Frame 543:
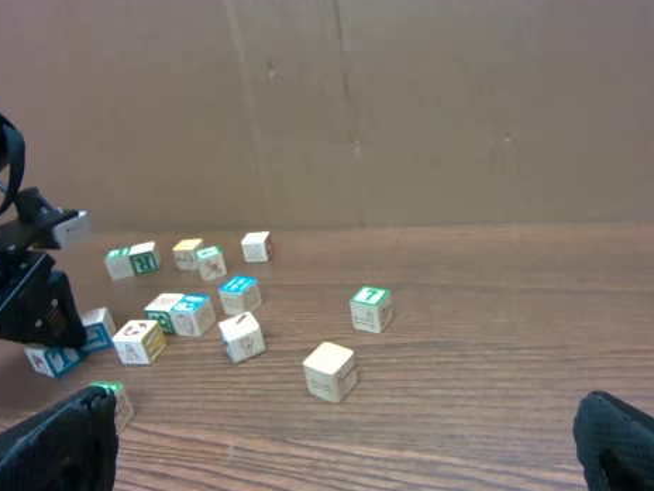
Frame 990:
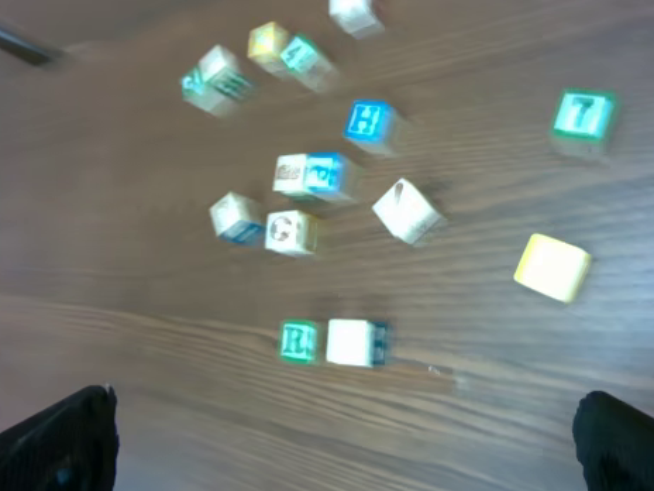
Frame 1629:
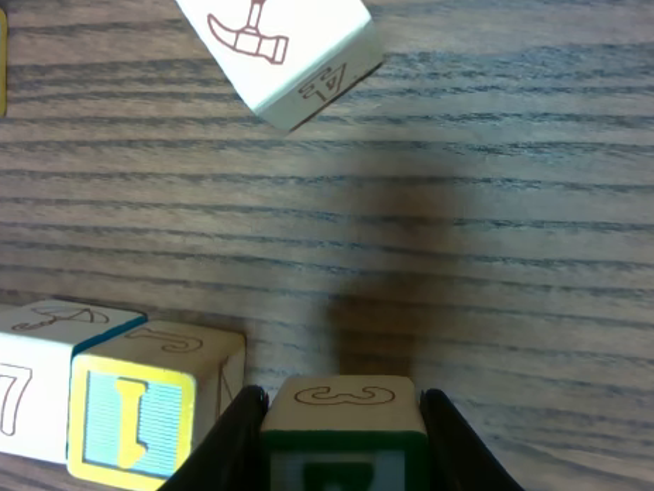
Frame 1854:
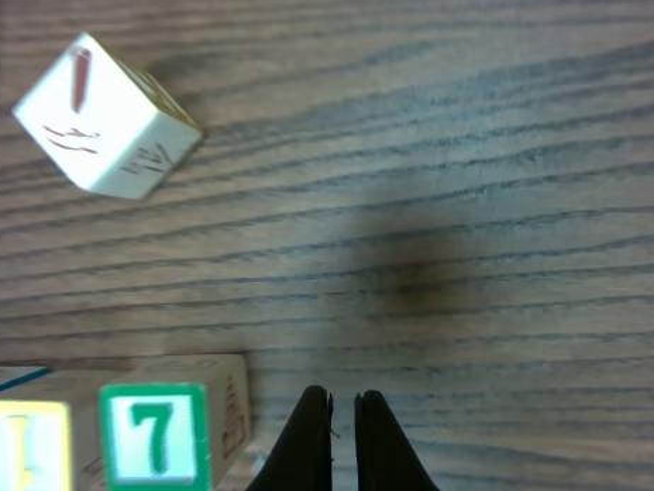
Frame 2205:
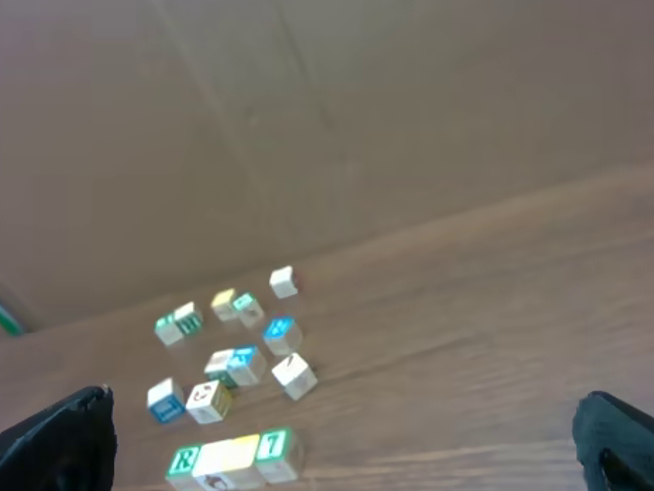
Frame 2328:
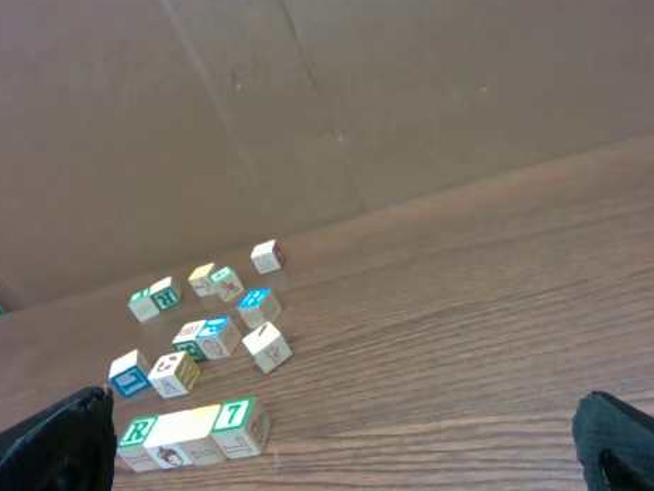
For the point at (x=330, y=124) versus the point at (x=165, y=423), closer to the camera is the point at (x=165, y=423).
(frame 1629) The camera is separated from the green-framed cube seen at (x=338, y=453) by 7.3 centimeters.
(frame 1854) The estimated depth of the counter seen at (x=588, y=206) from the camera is 12.8 centimeters.
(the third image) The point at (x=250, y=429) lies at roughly 7.5 centimeters from the camera.
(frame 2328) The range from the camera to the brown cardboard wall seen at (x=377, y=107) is 57.4 centimeters.
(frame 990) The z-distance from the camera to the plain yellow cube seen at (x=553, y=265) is 24.4 centimeters.
